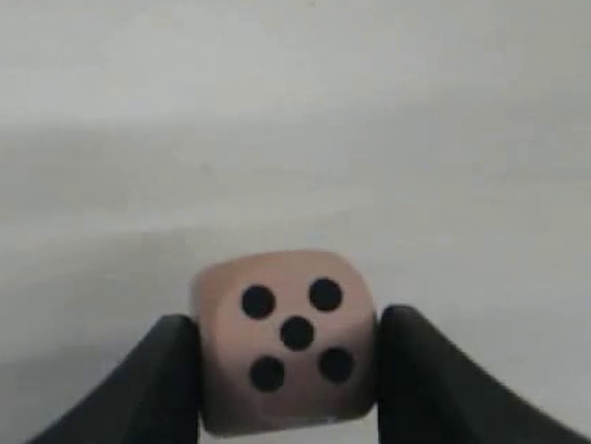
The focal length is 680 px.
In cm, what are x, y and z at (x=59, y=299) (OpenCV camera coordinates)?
(-6.6, 2.2, 18.9)

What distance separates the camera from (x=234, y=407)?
4.48 inches

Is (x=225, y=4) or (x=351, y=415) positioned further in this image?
(x=225, y=4)

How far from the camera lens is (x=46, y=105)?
0.599ft

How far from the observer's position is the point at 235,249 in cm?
20.4

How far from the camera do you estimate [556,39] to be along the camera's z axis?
23.0cm

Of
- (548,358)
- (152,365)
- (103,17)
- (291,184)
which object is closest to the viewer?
(152,365)

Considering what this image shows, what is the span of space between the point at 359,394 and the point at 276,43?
11.9cm

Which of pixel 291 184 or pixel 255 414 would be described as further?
pixel 291 184

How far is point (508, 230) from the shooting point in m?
0.23

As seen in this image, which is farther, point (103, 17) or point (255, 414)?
point (103, 17)

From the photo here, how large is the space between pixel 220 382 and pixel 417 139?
128 mm

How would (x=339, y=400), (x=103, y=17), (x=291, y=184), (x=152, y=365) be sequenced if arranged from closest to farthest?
(x=152, y=365) < (x=339, y=400) < (x=103, y=17) < (x=291, y=184)

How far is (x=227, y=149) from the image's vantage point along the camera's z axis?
0.20 meters

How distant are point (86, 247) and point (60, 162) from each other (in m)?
0.03

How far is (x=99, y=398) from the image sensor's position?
0.09 metres

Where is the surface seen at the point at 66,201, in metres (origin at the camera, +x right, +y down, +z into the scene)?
(-0.063, -0.006, 0.187)

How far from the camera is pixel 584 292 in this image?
0.802ft

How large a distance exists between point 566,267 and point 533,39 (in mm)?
78

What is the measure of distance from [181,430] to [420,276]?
0.14 metres

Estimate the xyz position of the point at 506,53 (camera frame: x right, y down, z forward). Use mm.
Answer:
(68, -54, 225)

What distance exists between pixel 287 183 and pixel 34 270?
77 millimetres

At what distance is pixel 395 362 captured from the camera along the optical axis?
0.10 meters
